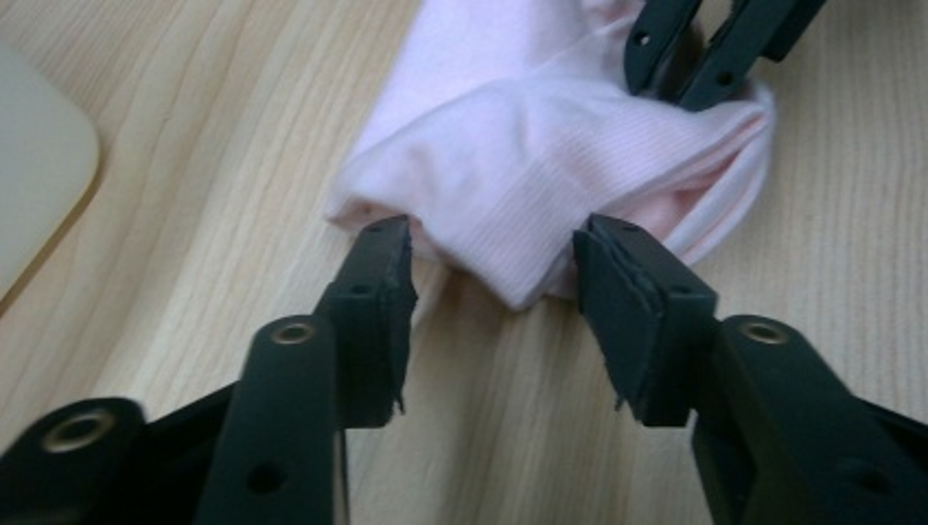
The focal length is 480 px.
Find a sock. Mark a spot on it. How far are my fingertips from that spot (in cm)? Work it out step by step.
Where the fingertips would meet: at (506, 271), depth: about 11.2 cm
Sock: at (548, 154), depth: about 9.0 cm
Forward = object depth - fingertip depth = 9.0 - 11.2 = -2.2 cm
Right of the fingertips: about 0.6 cm
Down from the fingertips: about -2.3 cm
Straight-line distance = sqrt(forward^2 + right^2 + down^2) = sqrt((-2.2)^2 + 0.6^2 + (-2.3)^2) = 3.2 cm
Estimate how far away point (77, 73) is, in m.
0.164
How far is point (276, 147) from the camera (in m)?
0.139
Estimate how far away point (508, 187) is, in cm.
9.0
